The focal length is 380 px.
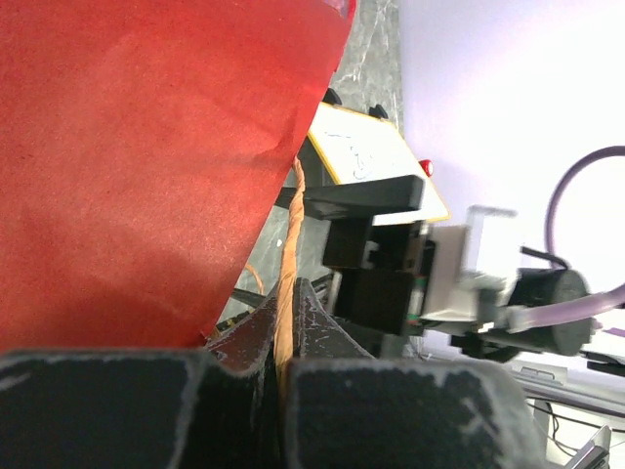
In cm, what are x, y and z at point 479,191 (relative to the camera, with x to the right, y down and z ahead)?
(35.4, -9.5, 80.0)

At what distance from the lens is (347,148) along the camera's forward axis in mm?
521

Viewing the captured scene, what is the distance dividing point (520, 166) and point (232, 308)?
621 millimetres

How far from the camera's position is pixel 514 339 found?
0.845 feet

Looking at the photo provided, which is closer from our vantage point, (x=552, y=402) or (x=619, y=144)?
(x=619, y=144)

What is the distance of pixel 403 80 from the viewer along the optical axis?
851 mm

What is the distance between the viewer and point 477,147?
786 millimetres

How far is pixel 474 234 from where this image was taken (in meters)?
0.191

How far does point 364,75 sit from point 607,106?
419 mm

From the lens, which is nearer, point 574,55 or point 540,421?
point 574,55

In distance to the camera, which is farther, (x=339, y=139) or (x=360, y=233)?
(x=339, y=139)

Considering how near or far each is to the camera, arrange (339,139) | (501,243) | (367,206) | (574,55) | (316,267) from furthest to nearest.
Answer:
(574,55)
(316,267)
(339,139)
(367,206)
(501,243)

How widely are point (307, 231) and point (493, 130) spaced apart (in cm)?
46.6

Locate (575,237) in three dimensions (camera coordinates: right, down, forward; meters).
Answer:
(0.496, 0.002, 0.711)

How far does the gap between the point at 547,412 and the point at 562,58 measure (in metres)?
0.695

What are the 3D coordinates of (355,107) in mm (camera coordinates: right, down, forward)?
(78, -226, 667)

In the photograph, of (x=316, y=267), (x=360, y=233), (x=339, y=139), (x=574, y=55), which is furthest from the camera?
(x=574, y=55)

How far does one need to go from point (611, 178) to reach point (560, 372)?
1.340 feet

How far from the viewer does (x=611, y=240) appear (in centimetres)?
67.8

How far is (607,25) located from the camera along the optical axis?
2.061ft

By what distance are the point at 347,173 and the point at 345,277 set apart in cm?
21.8

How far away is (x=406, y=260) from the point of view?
9.93 inches

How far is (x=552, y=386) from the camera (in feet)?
2.564
